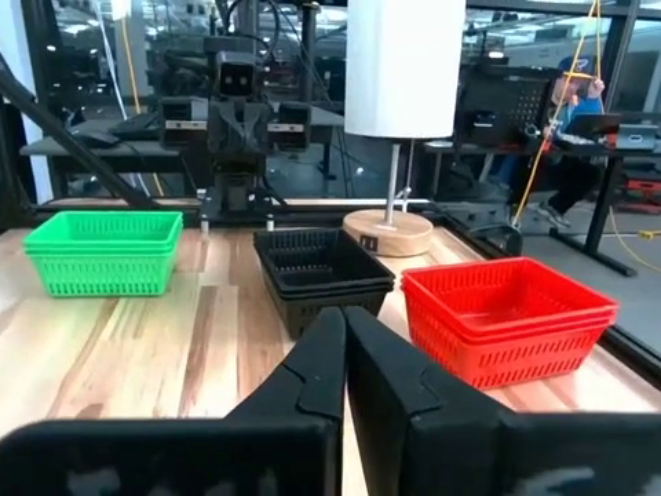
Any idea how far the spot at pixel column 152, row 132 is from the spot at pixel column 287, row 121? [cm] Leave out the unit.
70.1
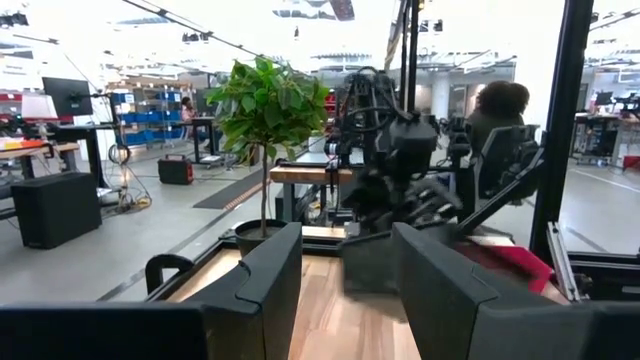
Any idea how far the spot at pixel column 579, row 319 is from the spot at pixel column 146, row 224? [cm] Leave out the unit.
387.7
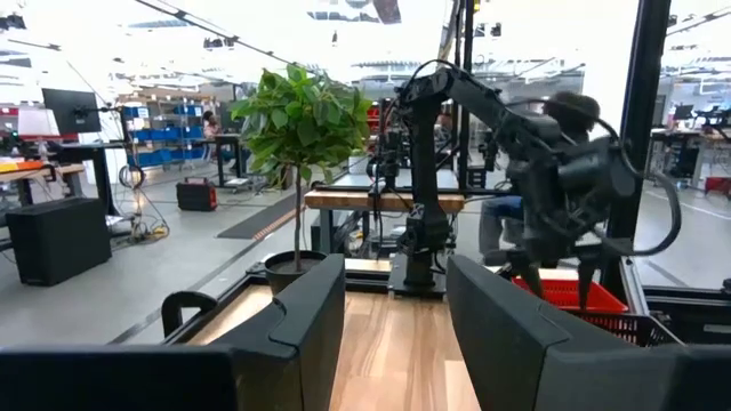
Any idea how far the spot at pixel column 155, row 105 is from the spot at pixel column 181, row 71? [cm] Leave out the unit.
61.5
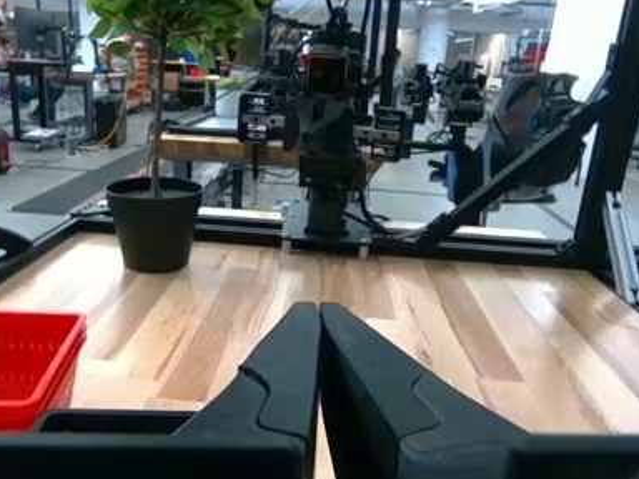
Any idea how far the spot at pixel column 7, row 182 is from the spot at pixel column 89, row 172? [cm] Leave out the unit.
70.9
